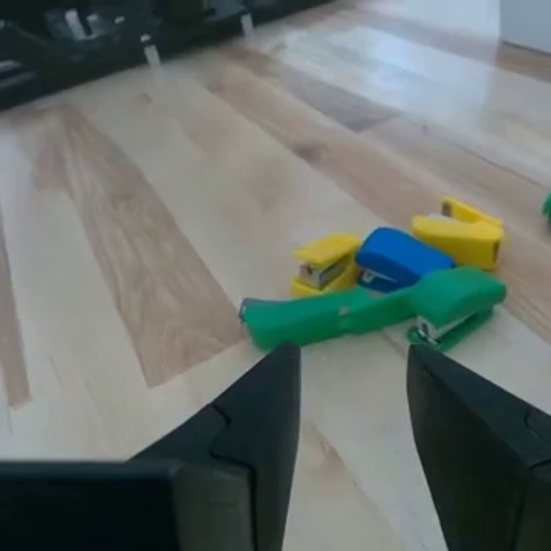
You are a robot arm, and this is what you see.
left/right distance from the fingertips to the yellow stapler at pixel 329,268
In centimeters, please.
left: 0.2
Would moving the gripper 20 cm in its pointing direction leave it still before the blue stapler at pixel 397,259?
No.
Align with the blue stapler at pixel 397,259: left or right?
right
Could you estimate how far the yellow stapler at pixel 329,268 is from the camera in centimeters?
20.7
